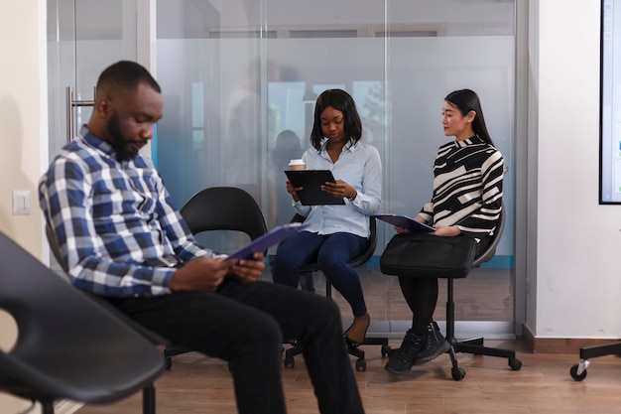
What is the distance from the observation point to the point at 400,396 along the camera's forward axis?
134 inches

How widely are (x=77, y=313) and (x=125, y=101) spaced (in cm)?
61

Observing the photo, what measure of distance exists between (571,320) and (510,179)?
868 mm

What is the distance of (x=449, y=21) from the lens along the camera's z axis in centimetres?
455

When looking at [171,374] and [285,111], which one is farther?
[285,111]

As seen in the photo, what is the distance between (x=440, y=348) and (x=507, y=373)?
0.33 meters

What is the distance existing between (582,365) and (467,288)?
3.52 ft

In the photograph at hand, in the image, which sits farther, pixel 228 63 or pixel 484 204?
pixel 228 63

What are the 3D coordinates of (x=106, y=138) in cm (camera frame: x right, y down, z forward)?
(-59, -20, 228)

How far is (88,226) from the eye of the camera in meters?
2.11

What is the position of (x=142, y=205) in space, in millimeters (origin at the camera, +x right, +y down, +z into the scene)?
(-504, -6, 2377)

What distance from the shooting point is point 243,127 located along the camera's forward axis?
4.64 m

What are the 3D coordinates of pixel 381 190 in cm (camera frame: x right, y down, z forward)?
(39, -9, 439)

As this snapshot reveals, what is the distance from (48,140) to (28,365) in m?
1.43

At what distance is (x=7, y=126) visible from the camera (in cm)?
260

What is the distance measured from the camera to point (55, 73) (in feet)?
10.3

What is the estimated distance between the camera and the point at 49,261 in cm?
294

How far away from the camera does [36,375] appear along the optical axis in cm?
167

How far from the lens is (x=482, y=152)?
3883mm

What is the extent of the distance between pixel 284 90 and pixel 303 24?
1.31 feet
